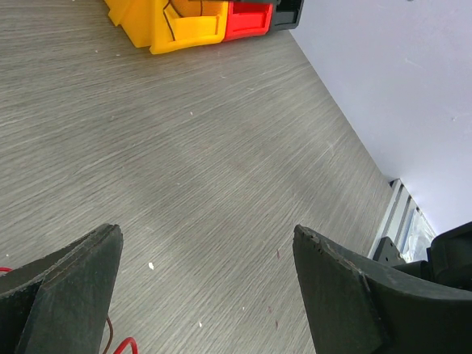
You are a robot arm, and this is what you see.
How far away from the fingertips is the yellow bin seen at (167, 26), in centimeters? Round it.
23 centimeters from the fingertips.
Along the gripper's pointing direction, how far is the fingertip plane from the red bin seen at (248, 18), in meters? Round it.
Roughly 0.36 meters.
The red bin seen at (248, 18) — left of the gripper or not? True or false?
False.
